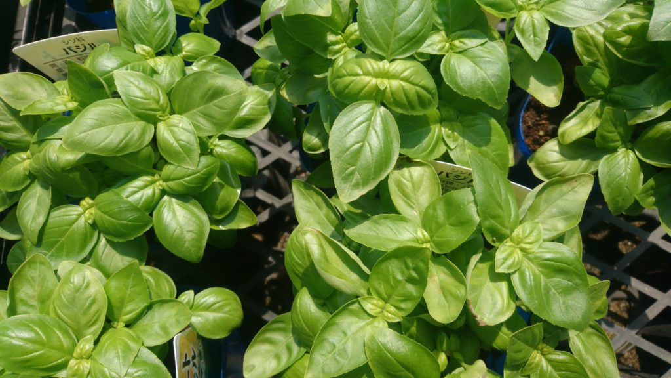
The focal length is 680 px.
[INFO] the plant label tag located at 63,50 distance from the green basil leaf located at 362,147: 22 cm
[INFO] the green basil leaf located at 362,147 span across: 4 cm
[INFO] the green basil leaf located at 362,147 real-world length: 6 cm
